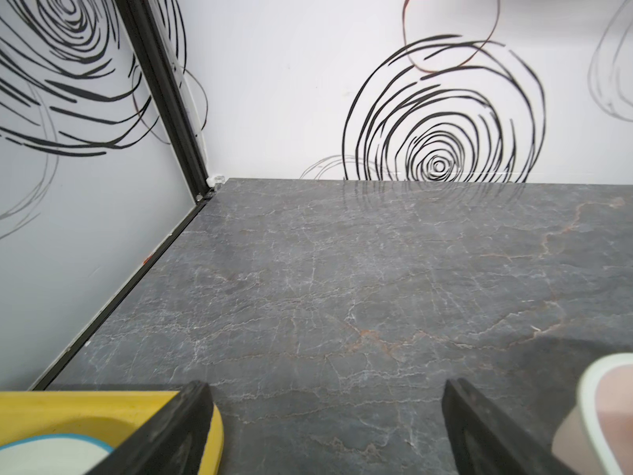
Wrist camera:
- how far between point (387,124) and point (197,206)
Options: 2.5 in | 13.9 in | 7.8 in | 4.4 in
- 13.9 in
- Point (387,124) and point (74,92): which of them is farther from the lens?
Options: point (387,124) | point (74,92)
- point (387,124)
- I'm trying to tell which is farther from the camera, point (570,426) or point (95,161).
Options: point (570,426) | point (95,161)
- point (95,161)
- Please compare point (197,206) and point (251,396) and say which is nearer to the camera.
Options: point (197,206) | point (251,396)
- point (251,396)
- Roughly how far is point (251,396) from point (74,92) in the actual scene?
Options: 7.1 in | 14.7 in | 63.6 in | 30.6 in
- 14.7 in
